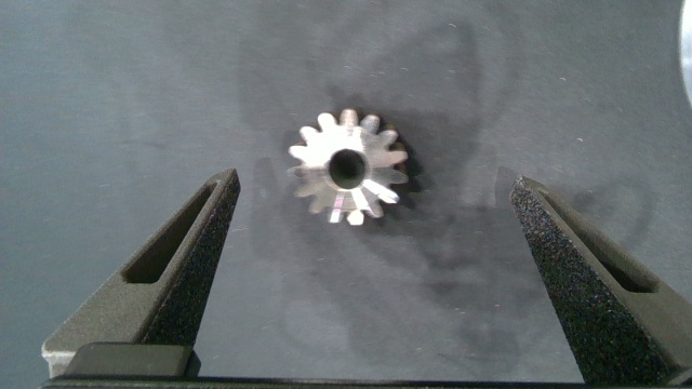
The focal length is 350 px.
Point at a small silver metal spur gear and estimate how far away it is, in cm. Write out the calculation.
Pixel: (351, 183)
Opposite edges: (348, 109), (348, 222)
Apparent size = 222 − 109 = 113 px
Physical size ≈ 4.2 cm
Distance from the camera = focal length × physical size / apparent size = 350 × 4.2 / 113 = 13.0 cm
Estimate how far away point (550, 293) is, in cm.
9.9
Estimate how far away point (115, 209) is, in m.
0.169
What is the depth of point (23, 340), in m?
0.198
